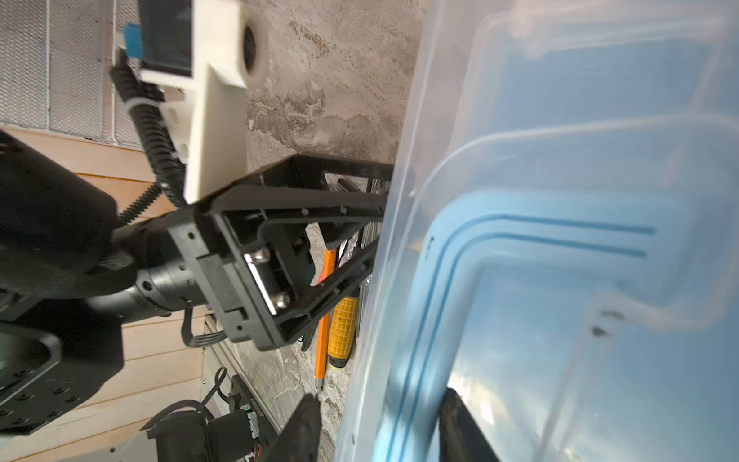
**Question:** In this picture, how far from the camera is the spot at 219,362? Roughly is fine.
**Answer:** About 62 cm.

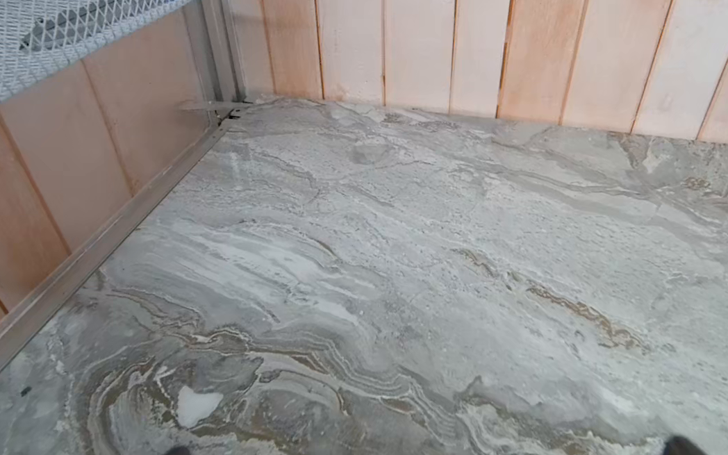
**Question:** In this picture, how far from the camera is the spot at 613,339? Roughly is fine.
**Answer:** About 24 cm.

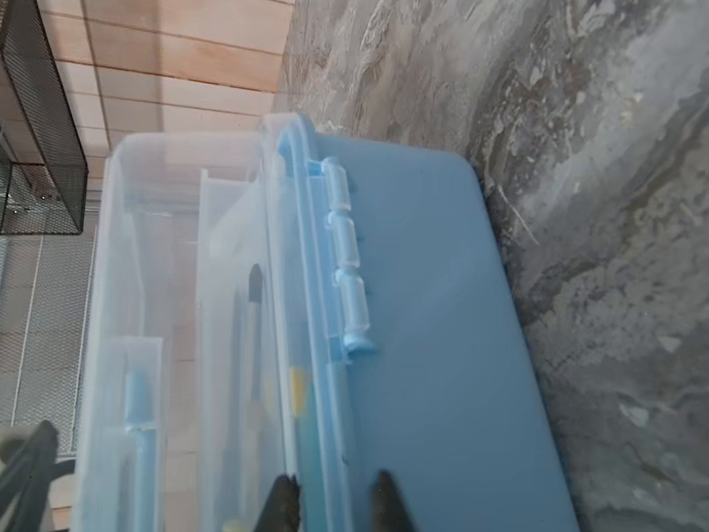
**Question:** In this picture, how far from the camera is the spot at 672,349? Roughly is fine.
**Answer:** About 10 cm.

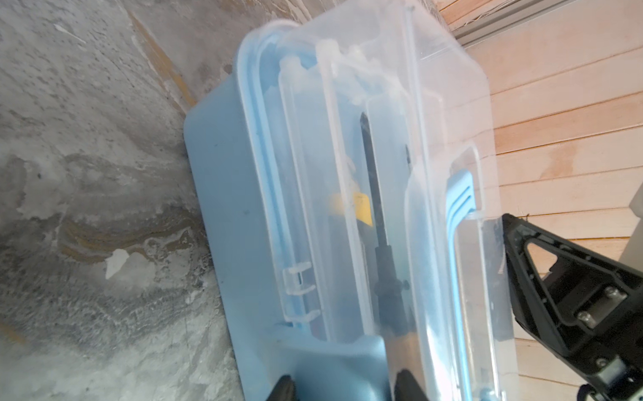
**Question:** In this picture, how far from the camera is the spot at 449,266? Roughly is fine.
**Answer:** About 10 cm.

